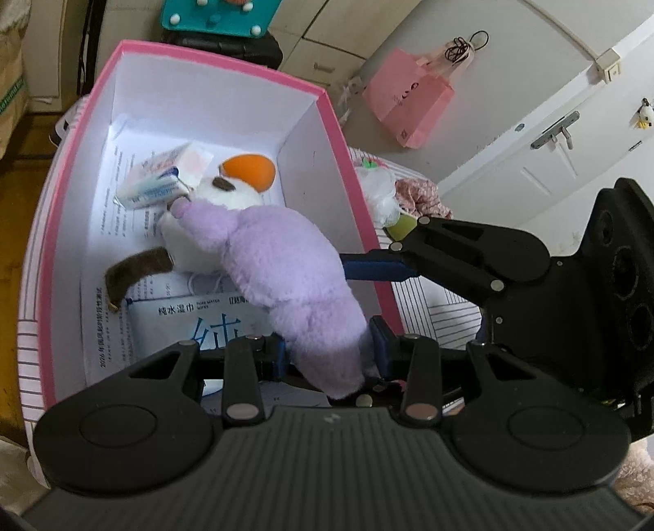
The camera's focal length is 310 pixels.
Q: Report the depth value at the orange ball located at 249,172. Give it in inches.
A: I'd estimate 10.9 in.
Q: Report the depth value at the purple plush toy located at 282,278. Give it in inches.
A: I'd estimate 5.1 in.
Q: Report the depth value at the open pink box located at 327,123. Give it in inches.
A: I'd estimate 10.4 in.
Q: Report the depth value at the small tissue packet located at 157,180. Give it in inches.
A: I'd estimate 7.4 in.
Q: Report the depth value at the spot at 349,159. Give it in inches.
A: I'd estimate 9.5 in.
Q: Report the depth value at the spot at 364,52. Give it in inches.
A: I'd estimate 42.2 in.
